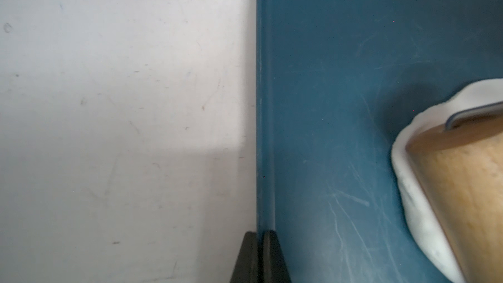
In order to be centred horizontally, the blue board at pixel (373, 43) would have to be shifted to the left.
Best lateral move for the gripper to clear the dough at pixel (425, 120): left.
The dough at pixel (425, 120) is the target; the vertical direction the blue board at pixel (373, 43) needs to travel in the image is down.
